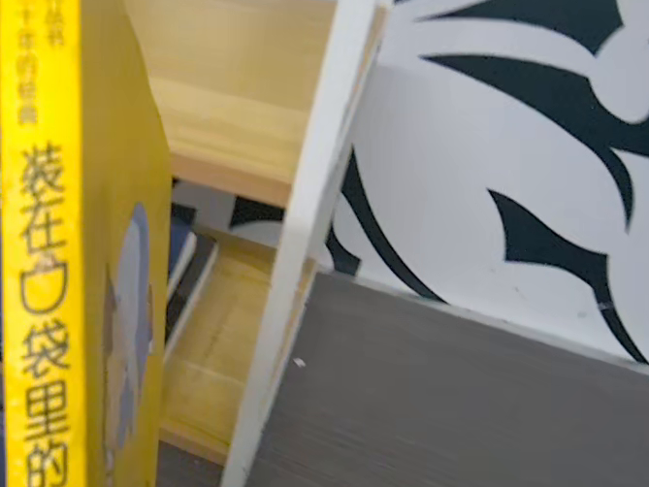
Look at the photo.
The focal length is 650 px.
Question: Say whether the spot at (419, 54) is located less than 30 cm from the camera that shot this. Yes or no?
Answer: no

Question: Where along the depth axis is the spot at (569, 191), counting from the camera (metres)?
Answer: ~0.582 m

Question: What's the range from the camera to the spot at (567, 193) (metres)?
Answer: ~0.582 m

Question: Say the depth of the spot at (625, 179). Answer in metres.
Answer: ~0.574 m

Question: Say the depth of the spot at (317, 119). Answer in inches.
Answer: ~10.3 in

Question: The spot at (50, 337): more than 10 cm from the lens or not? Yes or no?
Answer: no

